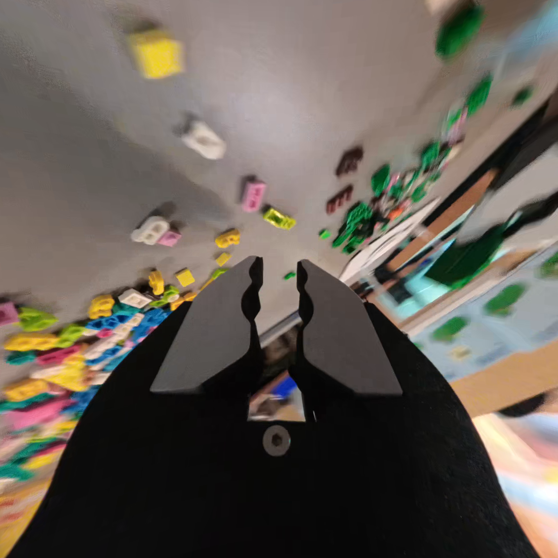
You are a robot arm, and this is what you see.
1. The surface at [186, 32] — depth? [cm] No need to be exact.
6 centimetres
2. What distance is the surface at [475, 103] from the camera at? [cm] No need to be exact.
19 centimetres
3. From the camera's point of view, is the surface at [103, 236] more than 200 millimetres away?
no
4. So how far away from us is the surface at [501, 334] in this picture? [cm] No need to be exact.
40 centimetres
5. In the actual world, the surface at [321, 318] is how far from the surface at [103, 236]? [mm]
89 millimetres
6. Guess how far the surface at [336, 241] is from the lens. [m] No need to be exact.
0.27 metres
